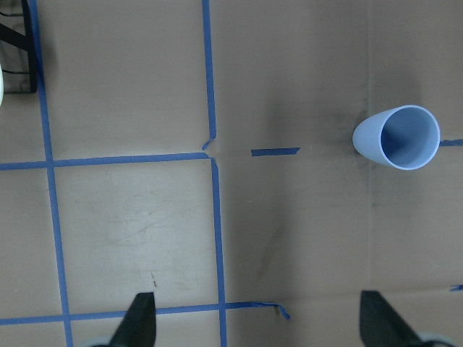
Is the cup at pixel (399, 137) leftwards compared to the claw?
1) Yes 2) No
2)
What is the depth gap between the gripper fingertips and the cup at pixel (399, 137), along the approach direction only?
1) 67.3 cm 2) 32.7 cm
2)
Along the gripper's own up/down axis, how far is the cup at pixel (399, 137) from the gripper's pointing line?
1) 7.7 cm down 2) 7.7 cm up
2)
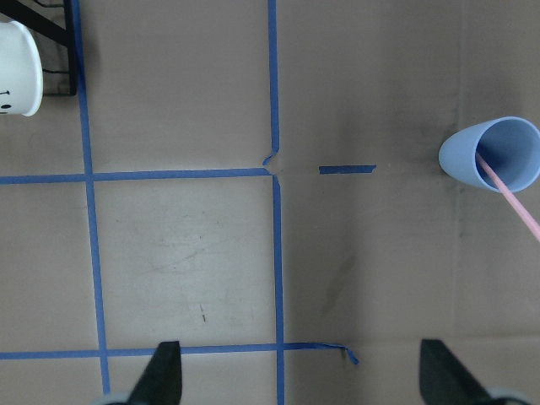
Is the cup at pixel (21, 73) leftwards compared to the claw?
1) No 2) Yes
2)
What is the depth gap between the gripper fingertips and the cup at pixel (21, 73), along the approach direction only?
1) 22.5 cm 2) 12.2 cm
1)
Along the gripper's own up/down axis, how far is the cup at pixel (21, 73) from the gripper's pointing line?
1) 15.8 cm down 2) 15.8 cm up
2)
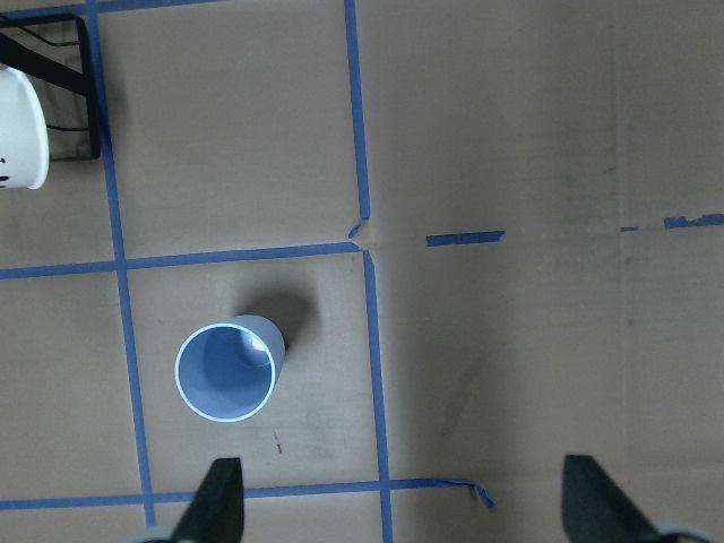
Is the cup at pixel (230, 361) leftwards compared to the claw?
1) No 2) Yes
2)
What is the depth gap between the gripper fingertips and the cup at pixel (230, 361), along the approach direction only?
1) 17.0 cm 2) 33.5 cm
2)
